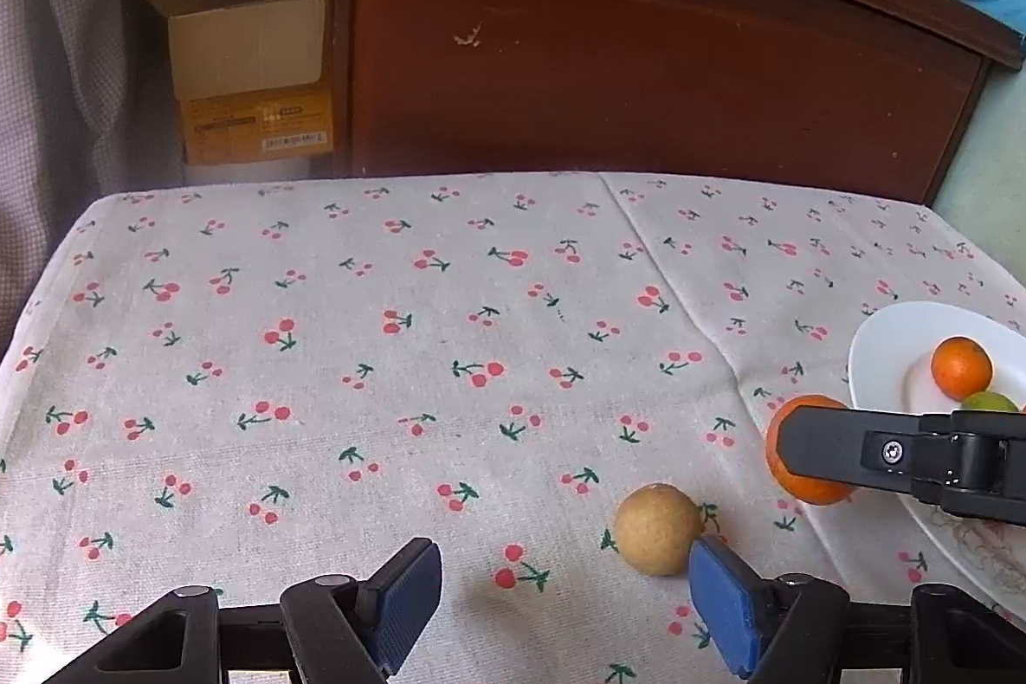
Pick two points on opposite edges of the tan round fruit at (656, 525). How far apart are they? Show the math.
Actual size: about 2.6 cm
Endpoints: (635, 570), (675, 488)
Size in the image = sqrt((675 - 635)^2 + (570 - 488)^2) = 91 px
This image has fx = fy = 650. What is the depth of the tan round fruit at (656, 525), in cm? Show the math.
Depth = focal length * actual size / size in the image = 650 * 2.6 / 91 = 18.6 cm
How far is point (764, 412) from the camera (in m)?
0.241
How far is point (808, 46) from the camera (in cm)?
34.2
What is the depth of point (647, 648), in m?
0.169
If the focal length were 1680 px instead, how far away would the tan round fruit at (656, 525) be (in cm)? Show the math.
Depth = focal length * actual size / size in the image = 1680 * 2.6 / 91 = 48.0 cm
